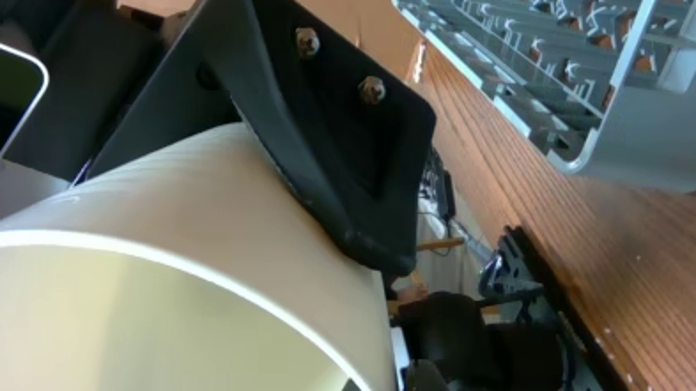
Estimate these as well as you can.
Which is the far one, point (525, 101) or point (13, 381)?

Point (525, 101)

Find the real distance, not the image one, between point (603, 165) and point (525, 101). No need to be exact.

Approximately 0.11 m

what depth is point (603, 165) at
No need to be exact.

Approximately 0.36 m

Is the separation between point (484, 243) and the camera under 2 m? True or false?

True

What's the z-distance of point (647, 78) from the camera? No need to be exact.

Approximately 0.34 m

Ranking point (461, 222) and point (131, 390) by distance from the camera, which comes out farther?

Point (461, 222)

